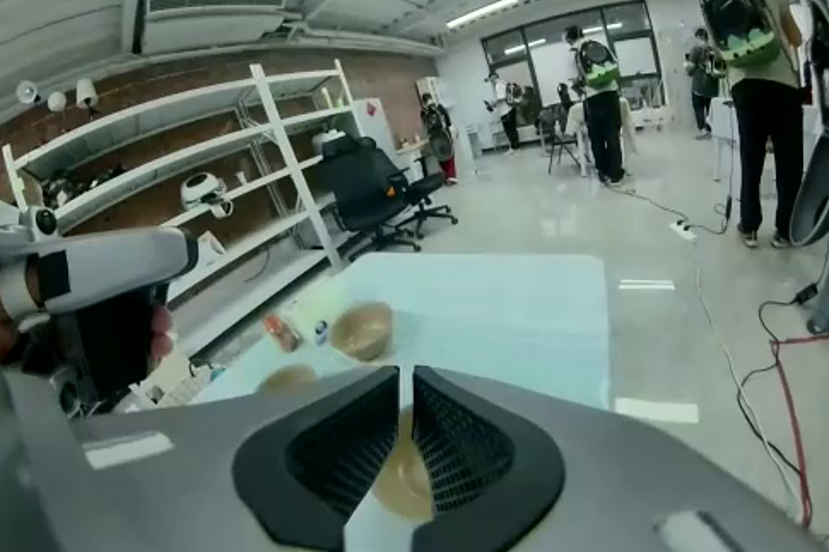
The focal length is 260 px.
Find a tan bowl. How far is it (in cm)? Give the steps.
Pixel: (359, 332)
Edges: (330, 332), (390, 332)
Apparent span = 390 - 330 = 60 px
True span ~ 10.7 cm
Depth = focal length * true span / apparent span = 260 * 10.7 / 60 = 46.4 cm
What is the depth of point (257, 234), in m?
2.042
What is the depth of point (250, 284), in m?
2.242
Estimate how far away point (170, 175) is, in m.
1.747
